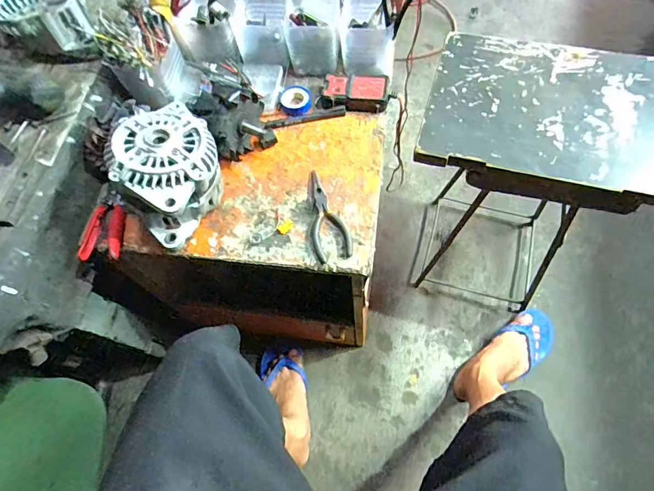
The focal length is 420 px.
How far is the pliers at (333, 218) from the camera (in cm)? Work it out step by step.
Edge pixels: (313, 170), (348, 258)
Actual size across the line of sight ~ 13.6 cm
Size in pixels = sqrt((348 - 313)**2 + (258 - 170)**2) = 95 px
Depth = focal length * actual size / size in pixels = 420 * 13.6 / 95 = 60.1 cm
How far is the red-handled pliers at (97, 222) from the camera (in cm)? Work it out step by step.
Edge pixels: (117, 194), (80, 261)
Actual size across the line of sight ~ 11.4 cm
Size in pixels = sqrt((117 - 80)**2 + (261 - 194)**2) = 77 px
Depth = focal length * actual size / size in pixels = 420 * 11.4 / 77 = 62.2 cm
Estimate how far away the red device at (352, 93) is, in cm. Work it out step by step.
Edge pixels: (320, 92), (388, 95)
Actual size across the line of sight ~ 11.3 cm
Size in pixels = sqrt((388 - 320)**2 + (95 - 92)**2) = 68 px
Depth = focal length * actual size / size in pixels = 420 * 11.3 / 68 = 69.8 cm
